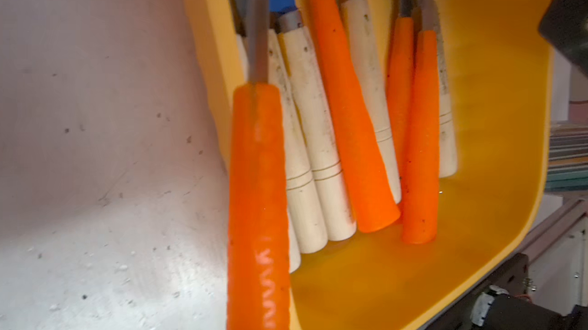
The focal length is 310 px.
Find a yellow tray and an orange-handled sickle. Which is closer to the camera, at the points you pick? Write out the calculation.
Yellow tray: at (371, 287), depth ~ 20.4 cm
Orange-handled sickle: at (258, 277), depth ~ 7.3 cm
Comparison: 7.3 < 20.4
Closer: orange-handled sickle
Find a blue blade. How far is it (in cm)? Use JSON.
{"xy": [283, 2], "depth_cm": 17.1}
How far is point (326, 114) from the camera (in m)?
0.186
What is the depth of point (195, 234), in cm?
18.4
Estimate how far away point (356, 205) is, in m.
0.199
